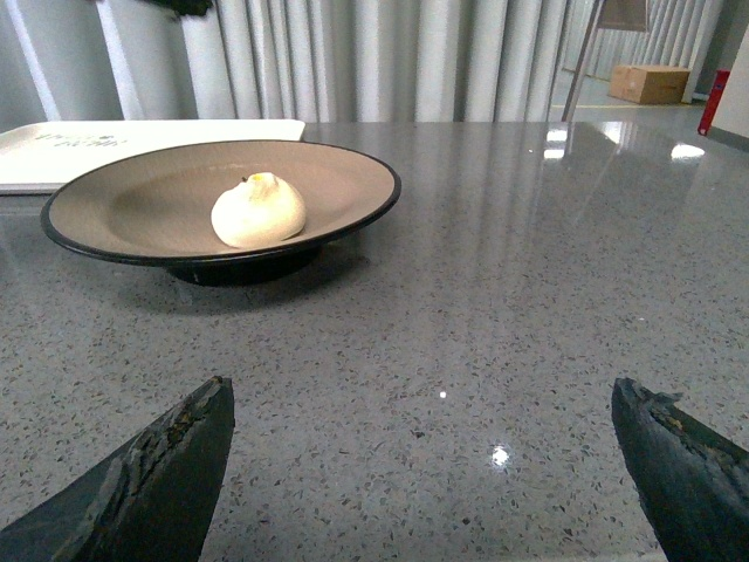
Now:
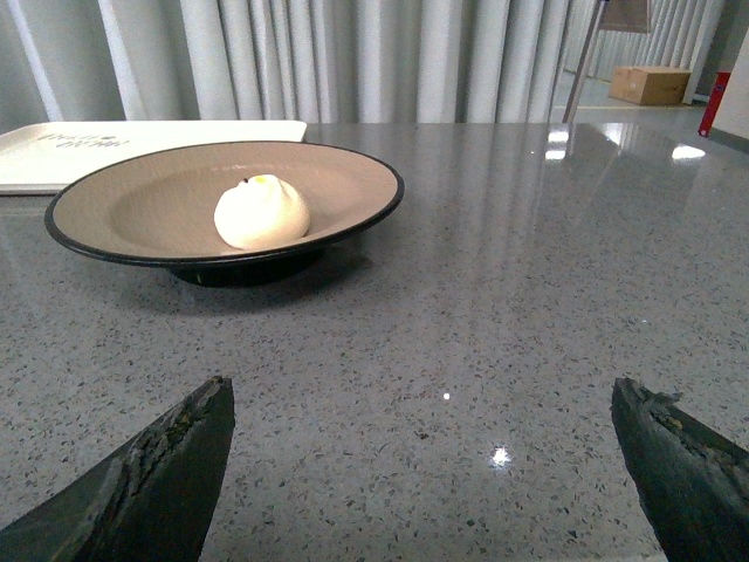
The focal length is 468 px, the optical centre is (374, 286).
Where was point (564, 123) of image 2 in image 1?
[563, 122]
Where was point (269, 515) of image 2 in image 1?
[264, 514]
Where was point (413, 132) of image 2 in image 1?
[412, 131]
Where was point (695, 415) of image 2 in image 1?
[693, 413]
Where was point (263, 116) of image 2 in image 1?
[262, 115]
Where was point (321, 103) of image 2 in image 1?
[319, 102]
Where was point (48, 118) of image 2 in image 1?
[46, 118]
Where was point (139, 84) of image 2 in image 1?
[137, 84]
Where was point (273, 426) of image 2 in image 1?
[269, 425]
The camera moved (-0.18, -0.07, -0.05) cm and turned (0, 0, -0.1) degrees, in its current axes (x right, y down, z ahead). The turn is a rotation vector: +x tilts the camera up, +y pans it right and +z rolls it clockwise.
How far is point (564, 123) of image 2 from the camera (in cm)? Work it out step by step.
Match in image 1: (563, 122)
Lens distortion: small
With the camera's turn undone = (563, 122) rotated by (0, 0, 0.1) degrees = (563, 122)
Parallax in x = 563 − 564 = -1 px, too small to triangulate
Estimated depth ≈ 73.8 cm
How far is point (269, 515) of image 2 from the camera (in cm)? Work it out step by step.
Match in image 1: (264, 514)
Lens distortion: small
With the camera's turn undone = (264, 514) rotated by (0, 0, 0.1) degrees = (264, 514)
Parallax in x = 264 − 269 = -5 px, too small to triangulate
Estimated depth ≈ 15.9 cm
